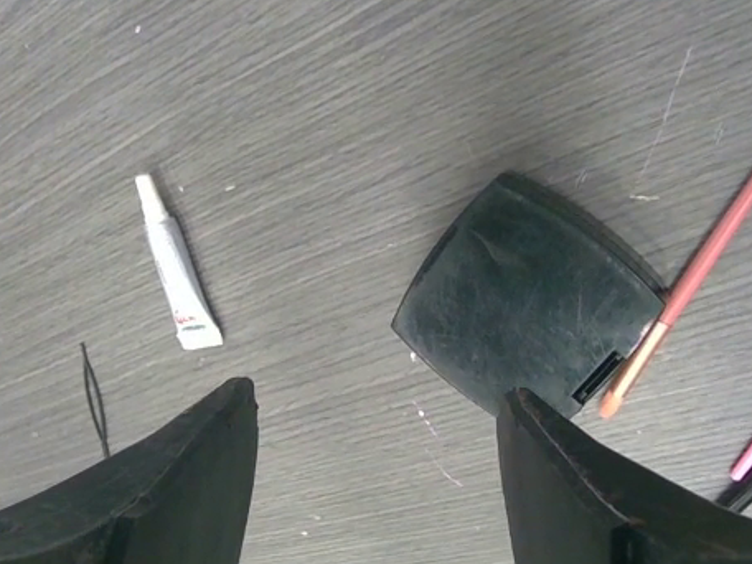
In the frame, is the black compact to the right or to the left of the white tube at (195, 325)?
right
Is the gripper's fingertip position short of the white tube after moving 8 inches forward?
no
